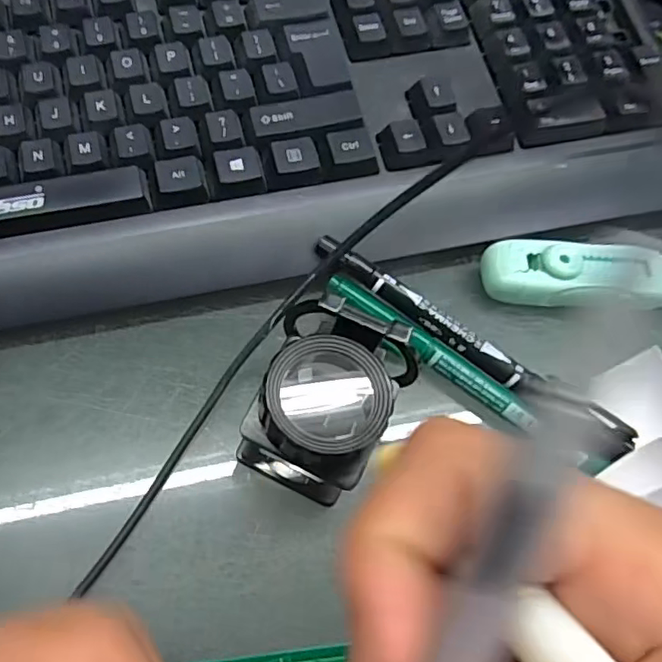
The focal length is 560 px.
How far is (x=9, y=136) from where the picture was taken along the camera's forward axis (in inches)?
8.36

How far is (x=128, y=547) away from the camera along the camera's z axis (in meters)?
0.183

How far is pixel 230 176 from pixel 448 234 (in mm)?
101

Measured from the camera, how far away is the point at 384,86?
26.4 centimetres

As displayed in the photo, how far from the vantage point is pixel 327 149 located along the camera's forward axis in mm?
243

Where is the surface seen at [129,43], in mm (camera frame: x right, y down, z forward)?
(-90, -124, 239)

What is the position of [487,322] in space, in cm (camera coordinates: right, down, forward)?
(6.1, -0.3, 26.0)

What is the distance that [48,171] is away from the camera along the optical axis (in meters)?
0.210

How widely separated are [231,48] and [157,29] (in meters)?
0.034

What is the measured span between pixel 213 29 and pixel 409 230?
0.123 meters

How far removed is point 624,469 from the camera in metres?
0.221

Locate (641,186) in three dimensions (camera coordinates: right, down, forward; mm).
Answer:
(130, -62, 292)

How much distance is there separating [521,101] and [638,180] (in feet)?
0.212

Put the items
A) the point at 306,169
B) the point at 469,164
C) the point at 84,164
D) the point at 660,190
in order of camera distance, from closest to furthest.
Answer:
the point at 84,164 < the point at 306,169 < the point at 469,164 < the point at 660,190

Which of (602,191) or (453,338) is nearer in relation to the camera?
(453,338)

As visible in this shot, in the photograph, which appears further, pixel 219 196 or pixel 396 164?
pixel 396 164

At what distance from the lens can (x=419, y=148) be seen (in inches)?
10.09

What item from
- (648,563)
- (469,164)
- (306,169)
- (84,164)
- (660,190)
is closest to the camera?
(648,563)

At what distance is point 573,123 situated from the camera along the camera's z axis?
276mm

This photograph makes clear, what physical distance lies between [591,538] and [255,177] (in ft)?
0.599

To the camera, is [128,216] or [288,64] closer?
[128,216]

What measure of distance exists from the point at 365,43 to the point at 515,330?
14.2cm

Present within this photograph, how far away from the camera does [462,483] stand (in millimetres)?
97
